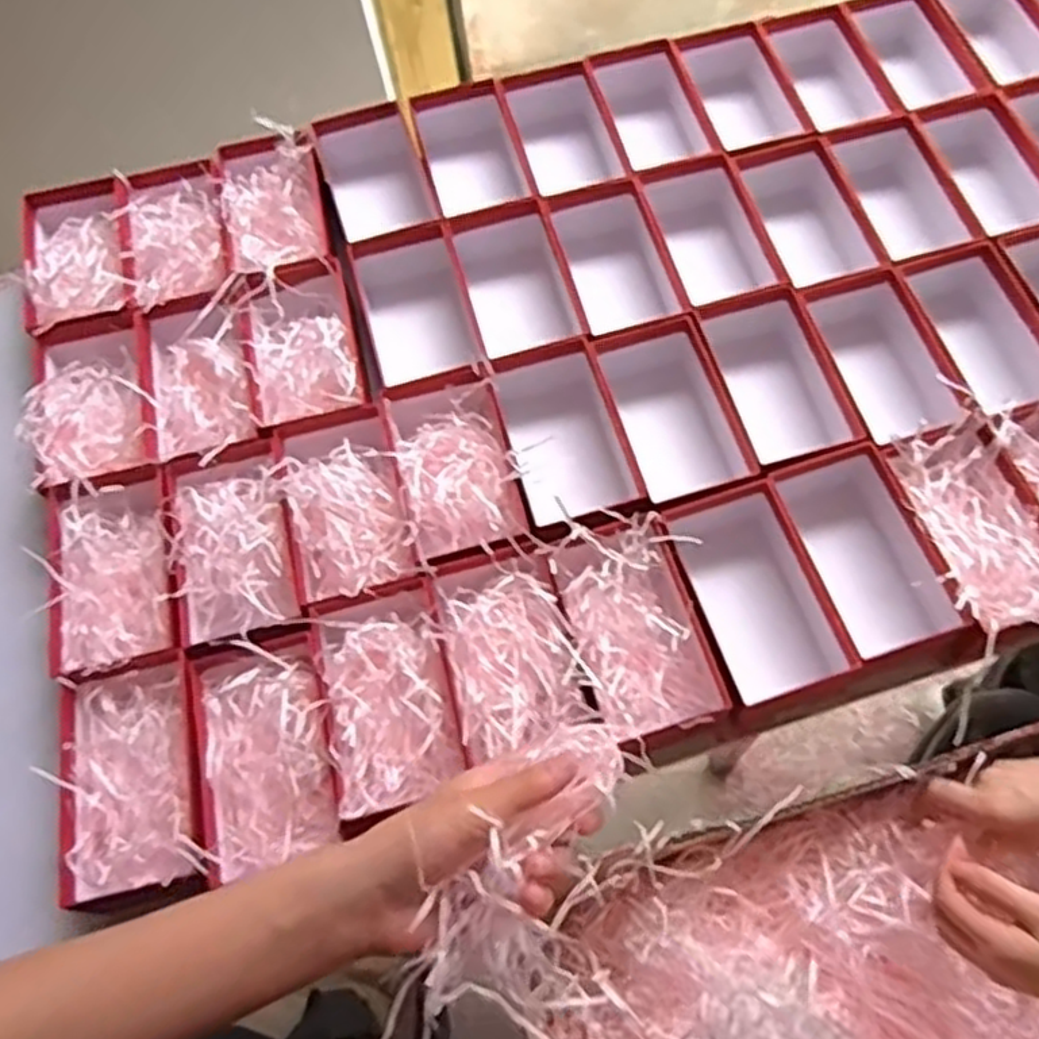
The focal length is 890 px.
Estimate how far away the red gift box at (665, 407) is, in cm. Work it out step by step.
Opposite edges: (645, 341), (701, 490)
Physical size: about 13.2 cm
Size in pixels = sqrt((701 - 645)^2 + (490 - 341)^2) = 159 px
Distance from the camera = focal length * physical size / size in pixels = 890 * 13.2 / 159 = 73.9 cm
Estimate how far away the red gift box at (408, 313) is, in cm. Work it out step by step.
Opposite edges: (398, 248), (431, 376)
Physical size: about 11.9 cm
Size in pixels = sqrt((431 - 398)^2 + (376 - 248)^2) = 132 px
Distance from the camera = focal length * physical size / size in pixels = 890 * 11.9 / 132 = 80.2 cm
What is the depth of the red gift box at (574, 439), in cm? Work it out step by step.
Opposite edges: (541, 362), (587, 513)
Physical size: about 13.2 cm
Size in pixels = sqrt((587 - 541)^2 + (513 - 362)^2) = 158 px
Distance from the camera = focal length * physical size / size in pixels = 890 * 13.2 / 158 = 74.4 cm
